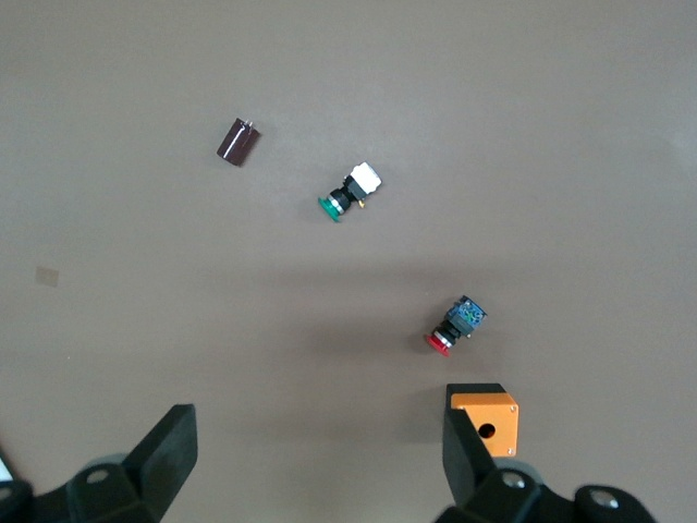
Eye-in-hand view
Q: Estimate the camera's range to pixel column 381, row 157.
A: 21.1 inches
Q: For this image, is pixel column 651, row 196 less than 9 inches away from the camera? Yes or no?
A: No
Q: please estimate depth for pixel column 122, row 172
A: 21.3 inches
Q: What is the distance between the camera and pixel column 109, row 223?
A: 21.7 inches
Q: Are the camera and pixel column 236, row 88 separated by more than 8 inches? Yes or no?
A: Yes
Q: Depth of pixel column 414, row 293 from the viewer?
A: 22.1 inches
